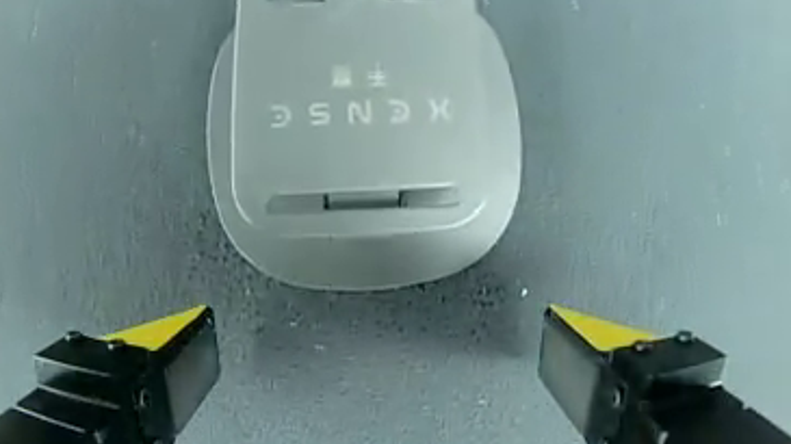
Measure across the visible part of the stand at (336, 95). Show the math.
Real size ≈ 8.6 cm
Edge pixels: (208, 104), (513, 83)
Size in the image = √((513 - 208)² + (104 - 83)²) = 306 px
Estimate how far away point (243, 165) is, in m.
0.10
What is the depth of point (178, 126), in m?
0.12
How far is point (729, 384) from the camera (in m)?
0.12
